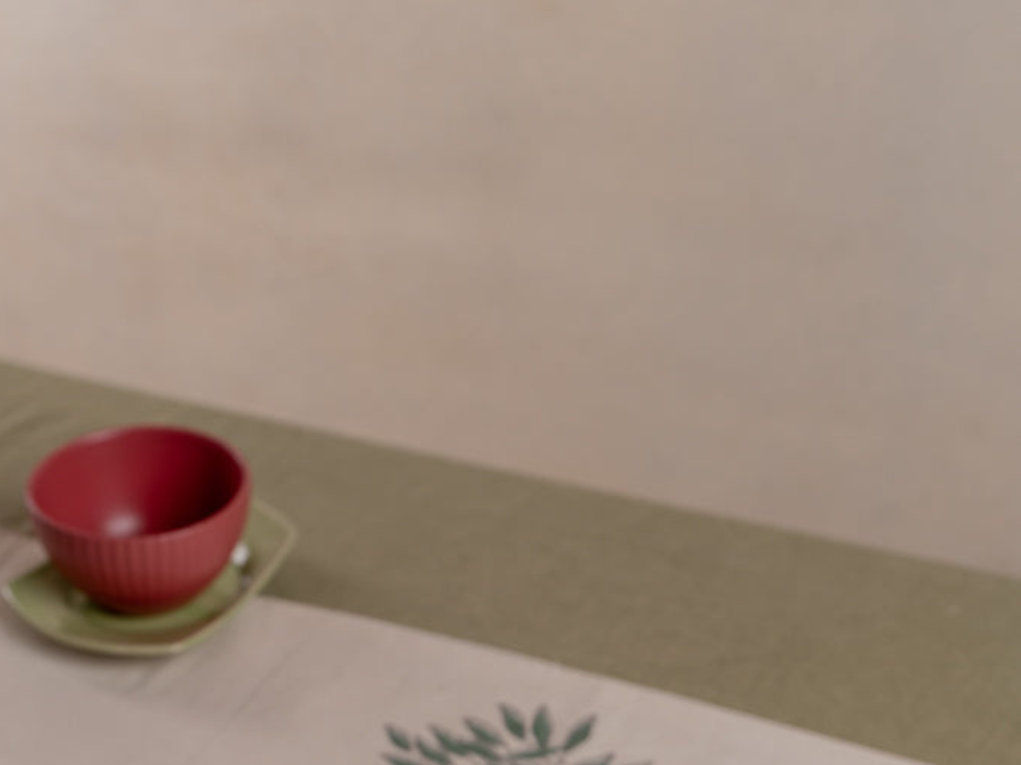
the red ceramic bowl distance to camera ... 1.25 m
the spot at pixel (x=123, y=689) depth from viewpoint ... 1.18 m
sensor-to-green square saucer distance ... 1.21 m
the spot at pixel (x=65, y=614) z distance from camera ... 1.22 m
lens-to-spot at pixel (x=948, y=593) distance ... 1.23 m
the spot at pixel (x=890, y=20) distance from viewpoint ... 1.63 m
estimated 3D distance, the red ceramic bowl near (x=141, y=513) to the spot at pixel (x=890, y=20) ... 0.67 m
